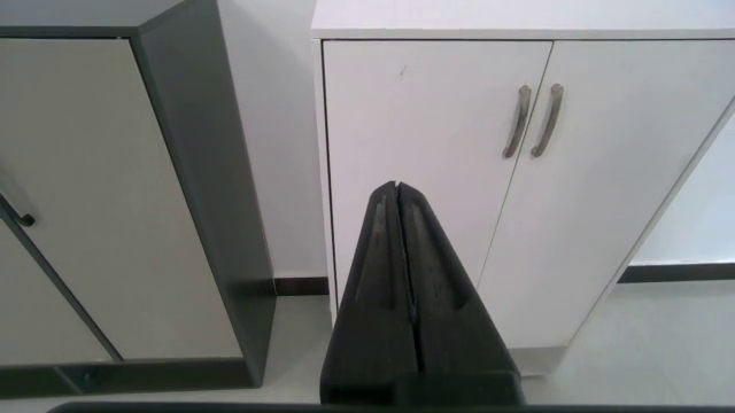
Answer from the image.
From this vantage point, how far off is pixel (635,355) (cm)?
87.6 cm from the camera.

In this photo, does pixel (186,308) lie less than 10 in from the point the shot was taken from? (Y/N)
N

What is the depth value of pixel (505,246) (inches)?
22.5 in from the camera.

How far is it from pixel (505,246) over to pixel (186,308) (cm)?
53.5 cm or so.

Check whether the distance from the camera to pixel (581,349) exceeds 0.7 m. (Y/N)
Y

